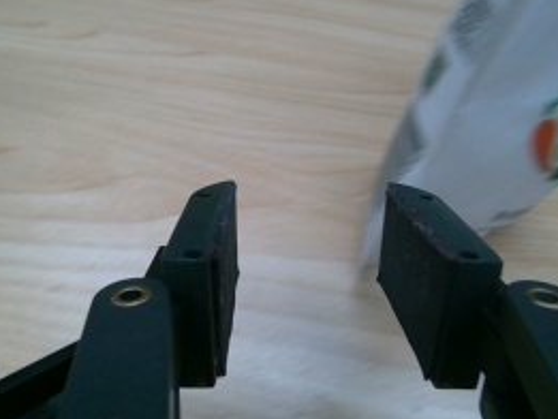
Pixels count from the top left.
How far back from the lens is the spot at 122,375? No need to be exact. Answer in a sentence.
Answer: The spot at 122,375 lies at roughly 5 cm from the camera.
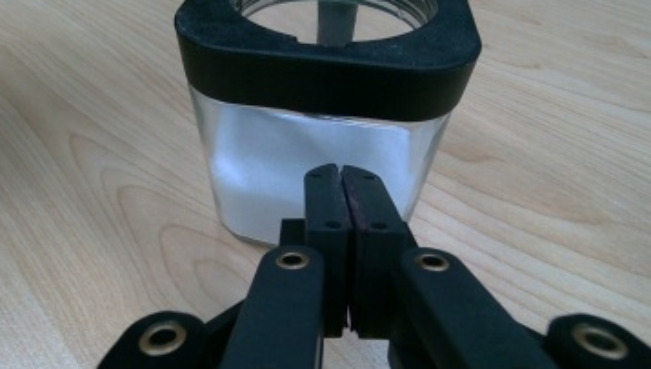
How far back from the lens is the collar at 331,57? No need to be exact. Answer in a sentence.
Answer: The collar at 331,57 lies at roughly 8 cm from the camera.
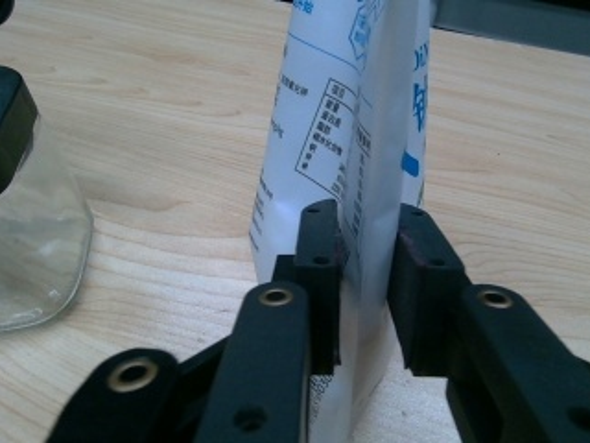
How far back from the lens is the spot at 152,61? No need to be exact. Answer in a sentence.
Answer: The spot at 152,61 lies at roughly 35 cm from the camera.
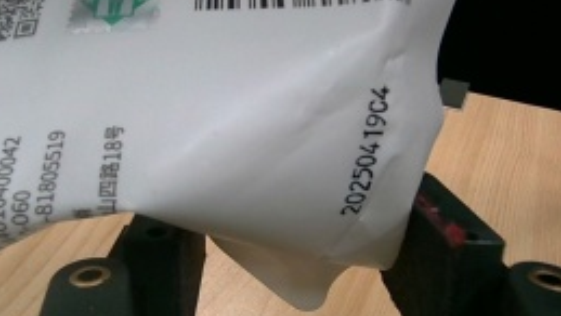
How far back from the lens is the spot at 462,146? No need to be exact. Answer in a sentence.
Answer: The spot at 462,146 lies at roughly 31 cm from the camera.
